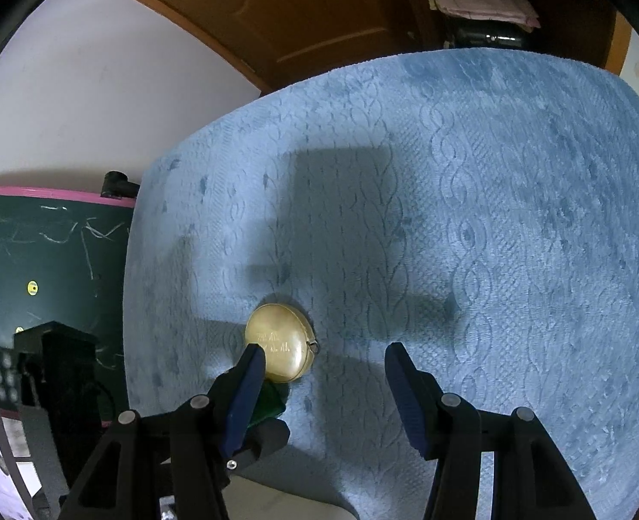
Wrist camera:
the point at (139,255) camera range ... 31 centimetres.
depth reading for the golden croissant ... Not in view.
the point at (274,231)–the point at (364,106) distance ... 12 centimetres.
